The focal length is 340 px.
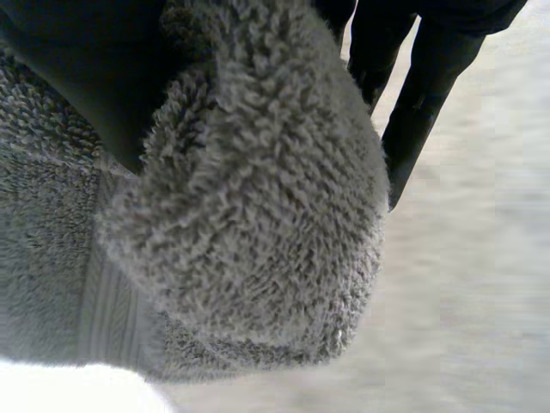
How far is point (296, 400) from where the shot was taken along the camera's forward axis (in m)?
0.509

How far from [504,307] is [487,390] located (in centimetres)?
12.3

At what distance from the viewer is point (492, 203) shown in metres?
0.556

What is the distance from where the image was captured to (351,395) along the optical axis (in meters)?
0.504

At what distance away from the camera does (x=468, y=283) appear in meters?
0.528

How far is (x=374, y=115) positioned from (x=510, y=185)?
0.255 meters

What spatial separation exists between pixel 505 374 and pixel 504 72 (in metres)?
0.511

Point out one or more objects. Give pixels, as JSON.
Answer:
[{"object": "towel", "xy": [241, 224]}]

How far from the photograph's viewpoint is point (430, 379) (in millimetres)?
500

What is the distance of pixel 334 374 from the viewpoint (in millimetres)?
513

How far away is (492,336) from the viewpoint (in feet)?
1.662

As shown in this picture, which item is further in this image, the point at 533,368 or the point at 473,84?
the point at 473,84

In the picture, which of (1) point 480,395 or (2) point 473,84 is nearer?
(1) point 480,395

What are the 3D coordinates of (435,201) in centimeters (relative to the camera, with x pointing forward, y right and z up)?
(56.5, 27.3, 0.3)

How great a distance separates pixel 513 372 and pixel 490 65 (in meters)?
0.520

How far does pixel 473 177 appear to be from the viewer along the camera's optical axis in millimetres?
569

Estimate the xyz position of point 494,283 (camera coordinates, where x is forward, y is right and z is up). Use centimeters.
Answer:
(52.5, 34.8, -12.5)
